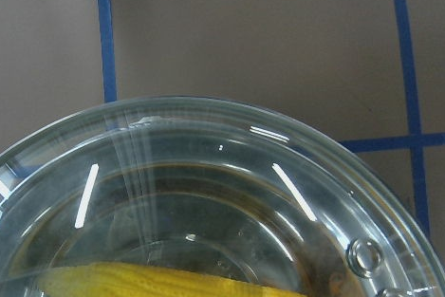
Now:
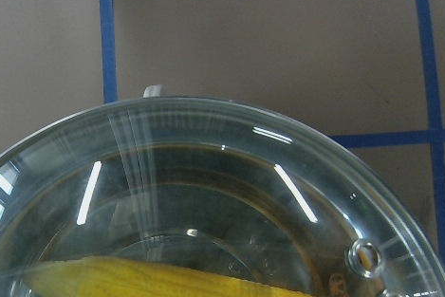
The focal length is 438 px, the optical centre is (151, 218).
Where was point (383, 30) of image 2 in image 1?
[366, 43]
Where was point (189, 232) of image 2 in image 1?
[188, 237]
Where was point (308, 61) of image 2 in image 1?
[296, 73]
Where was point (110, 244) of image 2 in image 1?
[116, 250]
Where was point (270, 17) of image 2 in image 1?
[260, 32]
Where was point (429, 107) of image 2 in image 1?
[409, 114]
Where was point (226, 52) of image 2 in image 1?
[219, 66]
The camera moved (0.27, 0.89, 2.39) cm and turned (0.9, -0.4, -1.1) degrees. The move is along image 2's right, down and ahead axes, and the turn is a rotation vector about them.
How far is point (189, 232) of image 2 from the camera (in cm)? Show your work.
Same point in image 1: (188, 237)
Lens distortion: small
With the camera's turn undone = (188, 237) rotated by (-0.9, 0.4, 1.1) degrees = (191, 245)
Shift in y = 245 - 232 = 13 px
Pixels from centre = 245 - 218 = 27 px
Depth = (focal length × move down - pixels from centre × move ahead) / shift = (438 × 0.89 - 27 × 2.39) / 13 = (389.82 - 64.53) / 13 = 325.29 / 13 = 25.0 cm
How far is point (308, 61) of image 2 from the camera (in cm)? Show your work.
Same point in image 1: (296, 73)
Lens distortion: small
With the camera's turn undone = (296, 73) rotated by (-0.9, 0.4, 1.1) degrees = (301, 83)
Shift in y = 83 - 61 = 22 px
Pixels from centre = 83 - 218 = -135 px
Depth = (focal length × move down - pixels from centre × move ahead) / shift = (438 × 0.89 - (-135) × 2.39) / 22 = (389.82 - (-322.65)) / 22 = 712.47 / 22 = 32.4 cm
